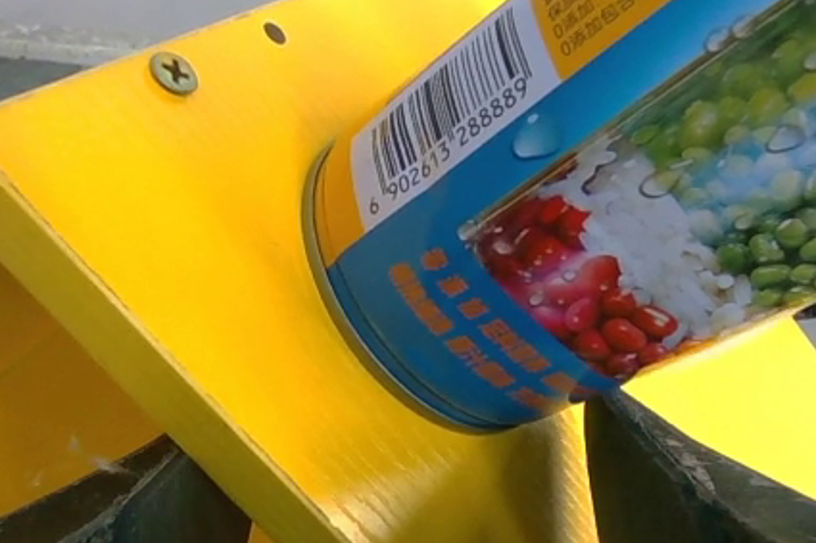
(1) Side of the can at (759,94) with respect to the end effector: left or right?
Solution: Aligning the TCP with the can at (759,94) requires a shift to the right.
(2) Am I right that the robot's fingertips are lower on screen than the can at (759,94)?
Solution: Yes.
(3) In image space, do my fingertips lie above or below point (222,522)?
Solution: The fingertips appear above point (222,522) in the photo.
